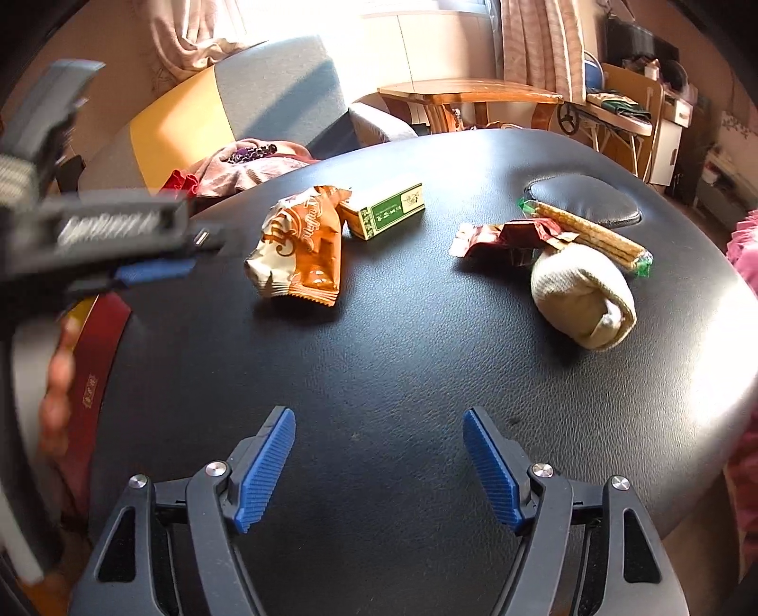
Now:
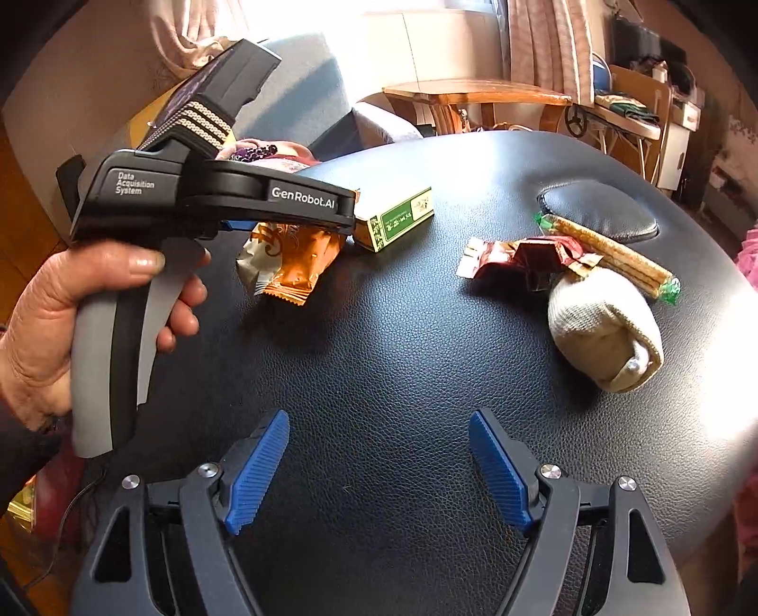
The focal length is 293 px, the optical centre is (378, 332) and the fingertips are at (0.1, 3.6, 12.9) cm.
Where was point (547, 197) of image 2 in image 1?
[534, 188]
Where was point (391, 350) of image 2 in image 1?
[387, 323]
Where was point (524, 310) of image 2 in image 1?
[510, 282]
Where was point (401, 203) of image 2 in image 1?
[391, 196]
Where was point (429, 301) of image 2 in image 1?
[424, 278]
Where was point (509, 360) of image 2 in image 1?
[497, 324]
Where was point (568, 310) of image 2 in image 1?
[546, 275]
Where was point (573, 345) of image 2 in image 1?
[552, 305]
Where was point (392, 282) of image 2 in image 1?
[385, 264]
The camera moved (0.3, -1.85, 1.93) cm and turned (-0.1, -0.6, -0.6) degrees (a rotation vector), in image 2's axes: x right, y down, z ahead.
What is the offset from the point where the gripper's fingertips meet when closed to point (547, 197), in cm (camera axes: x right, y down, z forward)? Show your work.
Same point in image 1: (534, 188)
Lens distortion: too large to triangulate
Estimated depth ~ 23.8 cm
Right of the camera ~ 17.3 cm
Down from the camera ~ -13.8 cm
From the fingertips = (right, down, depth) - fingertips = (17.3, -13.8, 23.8) - (0.1, 3.6, 12.9) = (17.2, -17.4, 10.9) cm
Between the fingers? no
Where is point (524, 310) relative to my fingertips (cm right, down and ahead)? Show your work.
Same point in image 1: (510, 282)
Lens distortion: small
With the camera's turn undone = (510, 282) rotated by (0.1, 0.6, 0.6) degrees = (514, 283)
Parallax in y = 283 - 310 = -27 px
Pixels from centre = 283 - 332 = -49 px
Depth = (focal length * move down - pixels from centre * move ahead) / parallax = (293 * (-1.85) - (-49) * 1.93) / (-27) = (-542.05 - (-94.57)) / (-27) = -447.48 / (-27) = 16.6 cm
Right of the camera ~ 9.1 cm
Down from the camera ~ -1.4 cm
From the fingertips = (right, down, depth) - fingertips = (9.1, -1.4, 16.6) - (0.1, 3.6, 12.9) = (9.0, -5.0, 3.7) cm
Between the fingers? no
